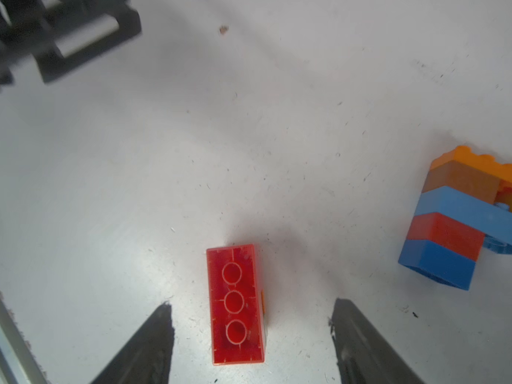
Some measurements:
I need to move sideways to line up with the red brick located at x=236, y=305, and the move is 0.6 centimetres left.
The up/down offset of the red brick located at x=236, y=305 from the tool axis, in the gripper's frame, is 5.0 centimetres down.
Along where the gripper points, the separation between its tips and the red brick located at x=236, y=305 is 4.1 centimetres.
